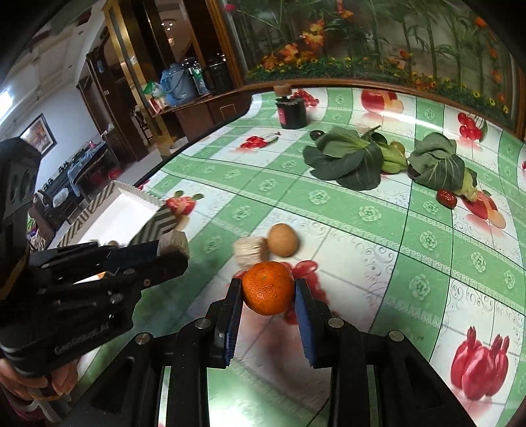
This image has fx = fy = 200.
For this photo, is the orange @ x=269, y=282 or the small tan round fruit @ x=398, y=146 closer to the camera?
The orange
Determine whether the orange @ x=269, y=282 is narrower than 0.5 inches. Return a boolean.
False
